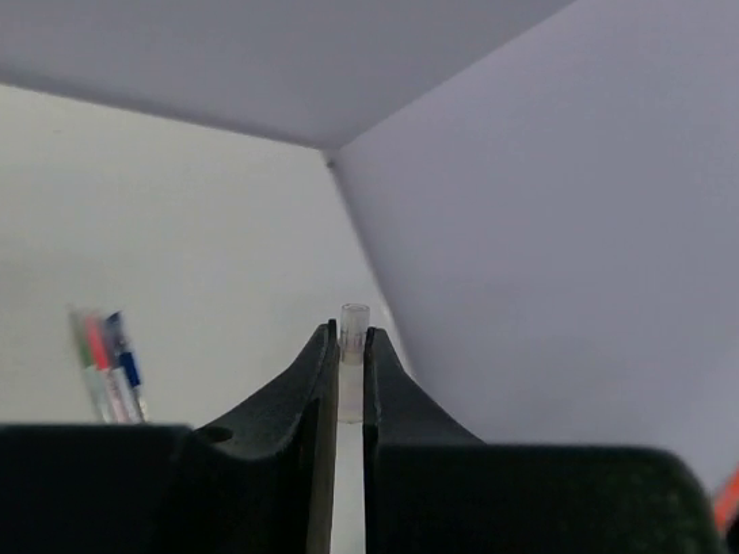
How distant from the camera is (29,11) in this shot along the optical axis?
0.40 meters

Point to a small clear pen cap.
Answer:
(353, 339)

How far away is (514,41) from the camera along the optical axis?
0.77 m

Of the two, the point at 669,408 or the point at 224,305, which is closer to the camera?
the point at 224,305

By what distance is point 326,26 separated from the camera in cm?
56.5

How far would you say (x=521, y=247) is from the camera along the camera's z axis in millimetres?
795

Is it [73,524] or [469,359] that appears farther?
[469,359]

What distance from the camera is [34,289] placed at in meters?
0.41

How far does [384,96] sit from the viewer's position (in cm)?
78.7

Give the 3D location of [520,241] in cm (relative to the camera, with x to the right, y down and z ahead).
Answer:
(22.7, -5.3, 79.6)

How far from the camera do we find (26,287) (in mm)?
406

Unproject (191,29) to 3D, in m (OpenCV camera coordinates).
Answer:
(-0.164, -0.230, 0.488)

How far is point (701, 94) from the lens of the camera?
0.67m

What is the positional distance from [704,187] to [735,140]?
0.218ft

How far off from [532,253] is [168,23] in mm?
562

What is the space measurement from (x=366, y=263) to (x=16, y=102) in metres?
0.51

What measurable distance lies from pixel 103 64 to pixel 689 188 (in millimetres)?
700

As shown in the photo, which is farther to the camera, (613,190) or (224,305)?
(613,190)
